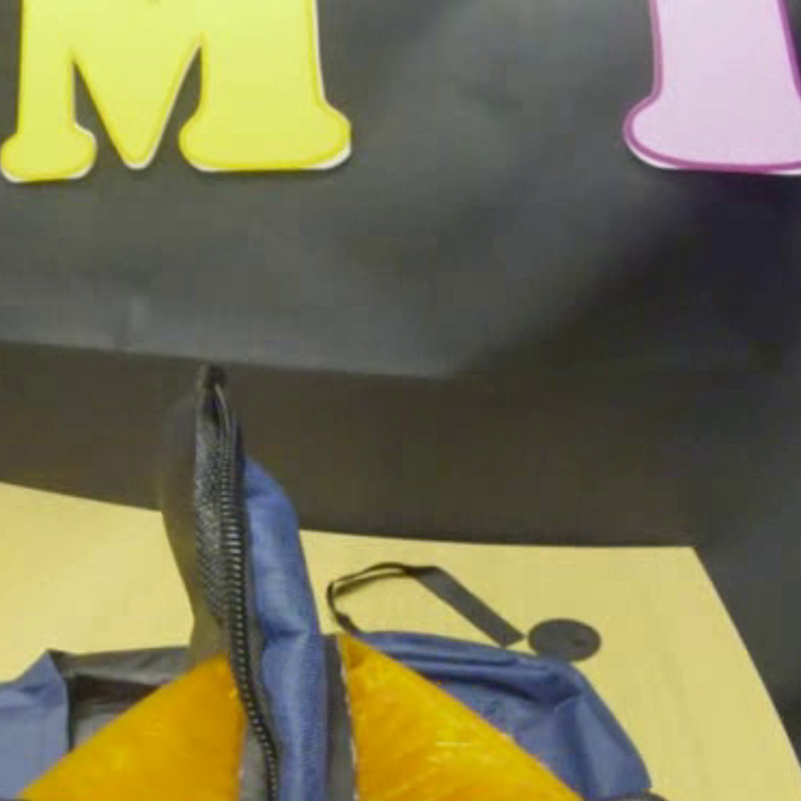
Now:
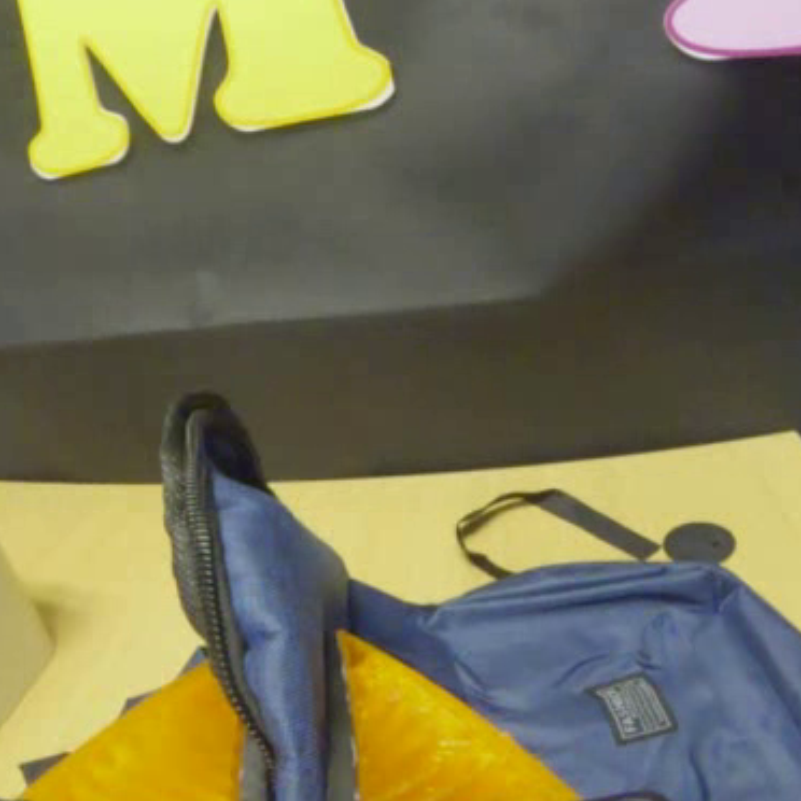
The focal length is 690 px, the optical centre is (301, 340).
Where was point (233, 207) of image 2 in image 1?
[178, 241]
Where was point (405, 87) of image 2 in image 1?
[361, 152]
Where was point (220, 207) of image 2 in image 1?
[166, 239]
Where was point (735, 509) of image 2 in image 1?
[609, 612]
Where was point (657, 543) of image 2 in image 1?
[522, 633]
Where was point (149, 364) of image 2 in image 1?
[74, 377]
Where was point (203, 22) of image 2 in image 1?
[185, 56]
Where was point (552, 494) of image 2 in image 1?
[431, 570]
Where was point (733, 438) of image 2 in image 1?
[623, 544]
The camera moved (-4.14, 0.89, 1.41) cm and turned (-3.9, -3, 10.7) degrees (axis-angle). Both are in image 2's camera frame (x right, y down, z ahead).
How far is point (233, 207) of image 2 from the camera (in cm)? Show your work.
In image 1: (178, 241)
Lens distortion: too large to triangulate
Estimated depth: about 55.8 cm
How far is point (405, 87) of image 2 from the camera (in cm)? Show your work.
In image 1: (361, 152)
Lens distortion: too large to triangulate
Estimated depth: about 48.3 cm
